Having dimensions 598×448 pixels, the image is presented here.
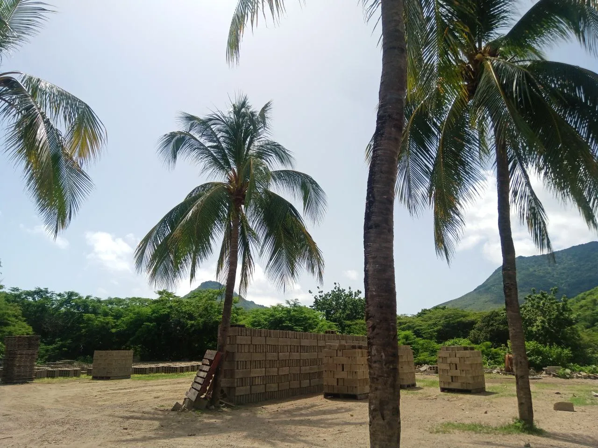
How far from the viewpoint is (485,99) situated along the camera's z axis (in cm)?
750

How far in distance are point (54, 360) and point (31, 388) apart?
13.9 meters

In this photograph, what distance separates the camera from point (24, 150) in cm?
782

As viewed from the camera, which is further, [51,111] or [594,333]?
[594,333]

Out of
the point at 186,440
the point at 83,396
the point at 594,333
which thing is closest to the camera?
the point at 186,440

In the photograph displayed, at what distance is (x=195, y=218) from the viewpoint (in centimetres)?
1076

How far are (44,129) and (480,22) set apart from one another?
849 cm

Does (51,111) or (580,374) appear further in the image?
(580,374)

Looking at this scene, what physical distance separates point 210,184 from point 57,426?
678 cm

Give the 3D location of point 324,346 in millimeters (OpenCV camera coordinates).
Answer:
(896, 4237, 15352)

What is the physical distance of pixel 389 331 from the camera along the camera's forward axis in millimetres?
4035

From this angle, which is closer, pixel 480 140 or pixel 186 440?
pixel 186 440

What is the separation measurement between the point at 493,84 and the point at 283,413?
8.09 metres

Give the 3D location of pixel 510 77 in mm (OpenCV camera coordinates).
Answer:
(3595, -2493, 7539)

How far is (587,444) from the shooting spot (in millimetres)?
6887

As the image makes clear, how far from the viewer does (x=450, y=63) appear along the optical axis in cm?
657

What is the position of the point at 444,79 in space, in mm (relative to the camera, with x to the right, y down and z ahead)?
(2251, -2236, 6871)

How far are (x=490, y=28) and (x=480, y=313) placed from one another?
30650 millimetres

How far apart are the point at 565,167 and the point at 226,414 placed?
27.1 ft

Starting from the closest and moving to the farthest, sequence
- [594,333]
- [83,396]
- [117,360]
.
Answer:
[83,396] → [117,360] → [594,333]

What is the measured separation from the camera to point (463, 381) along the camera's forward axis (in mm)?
14180

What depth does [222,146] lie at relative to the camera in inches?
493

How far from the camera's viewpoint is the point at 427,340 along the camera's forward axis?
29.2m
